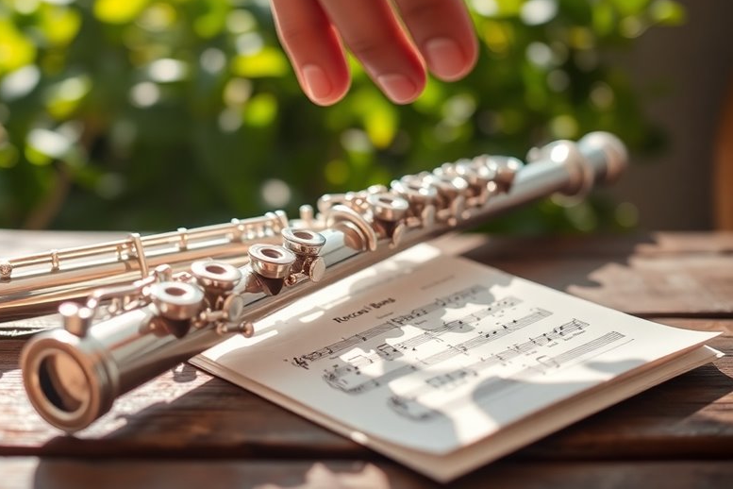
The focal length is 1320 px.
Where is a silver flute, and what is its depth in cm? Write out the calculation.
Position in the image: (282, 275)
Edges: (26, 379), (614, 137)
Apparent size = √((614 - 26)² + (379 - 137)²) = 636 px
Actual size ≈ 28.5 cm
Distance from the camera = focal length × actual size / apparent size = 1320 × 28.5 / 636 = 59.2 cm
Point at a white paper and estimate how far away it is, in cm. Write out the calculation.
Position in the image: (441, 351)
Edges: (194, 362), (710, 336)
Apparent size = √((710 - 194)² + (362 - 336)²) = 517 px
Actual size ≈ 23.2 cm
Distance from the camera = focal length × actual size / apparent size = 1320 × 23.2 / 517 = 59.2 cm
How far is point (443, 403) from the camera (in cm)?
54.5
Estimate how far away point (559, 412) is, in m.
0.548
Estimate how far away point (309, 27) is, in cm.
63.7
